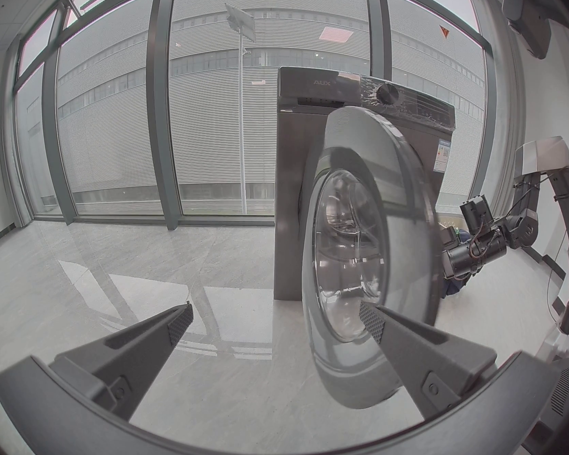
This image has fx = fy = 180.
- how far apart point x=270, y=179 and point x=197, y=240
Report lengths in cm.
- 66.8 cm
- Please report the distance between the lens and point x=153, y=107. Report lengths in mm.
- 800 mm
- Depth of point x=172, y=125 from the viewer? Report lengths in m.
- 0.991 m
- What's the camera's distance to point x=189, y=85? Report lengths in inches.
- 34.3 in
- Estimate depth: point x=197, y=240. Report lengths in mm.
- 1130 mm
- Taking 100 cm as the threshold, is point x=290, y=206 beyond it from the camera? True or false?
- False
